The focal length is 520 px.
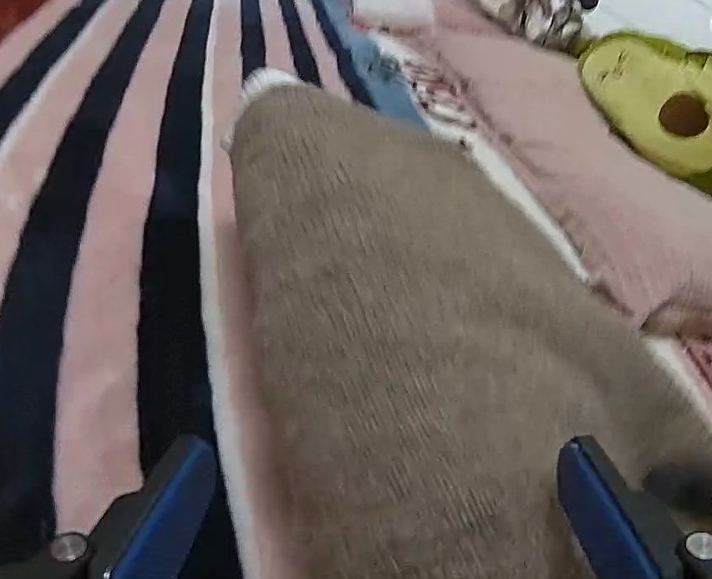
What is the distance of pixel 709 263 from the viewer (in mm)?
437

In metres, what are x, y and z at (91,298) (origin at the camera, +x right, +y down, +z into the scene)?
(-0.125, 0.004, 0.220)

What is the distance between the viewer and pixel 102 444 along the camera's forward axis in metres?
0.175

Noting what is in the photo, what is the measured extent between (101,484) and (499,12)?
95.3 centimetres

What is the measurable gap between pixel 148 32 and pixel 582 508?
55.7cm

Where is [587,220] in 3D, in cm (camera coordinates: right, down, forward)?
(23.5, -7.1, 48.1)

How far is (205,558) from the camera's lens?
162mm

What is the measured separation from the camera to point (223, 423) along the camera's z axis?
20.7cm

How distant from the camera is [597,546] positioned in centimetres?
8.7

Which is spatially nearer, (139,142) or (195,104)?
(139,142)

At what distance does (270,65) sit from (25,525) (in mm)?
504

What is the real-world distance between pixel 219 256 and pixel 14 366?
13.1 centimetres

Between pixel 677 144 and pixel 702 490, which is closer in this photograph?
pixel 702 490

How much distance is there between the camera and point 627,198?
0.478 m

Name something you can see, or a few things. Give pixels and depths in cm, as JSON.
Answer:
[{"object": "avocado-shaped green plush cushion", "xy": [675, 106], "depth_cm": 63.7}, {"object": "long dusty-pink pillow", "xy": [633, 208], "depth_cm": 46.4}]

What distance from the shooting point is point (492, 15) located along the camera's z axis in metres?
0.833

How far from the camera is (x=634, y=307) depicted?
40.5 cm

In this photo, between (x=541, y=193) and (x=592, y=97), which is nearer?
(x=541, y=193)
